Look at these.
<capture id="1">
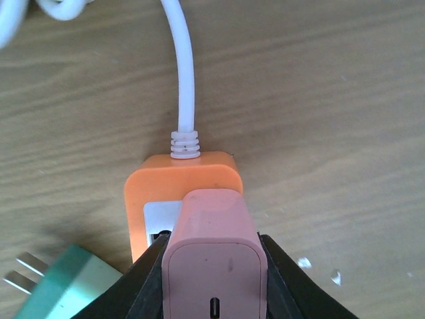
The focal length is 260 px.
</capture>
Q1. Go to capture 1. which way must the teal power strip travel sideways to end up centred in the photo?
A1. right

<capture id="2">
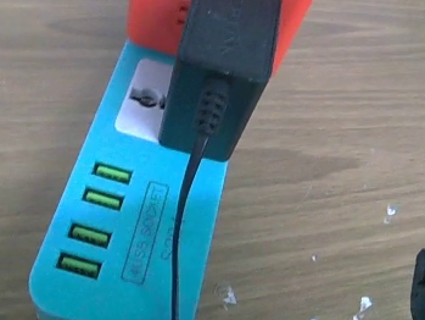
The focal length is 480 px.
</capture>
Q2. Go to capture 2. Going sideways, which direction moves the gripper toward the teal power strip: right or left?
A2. left

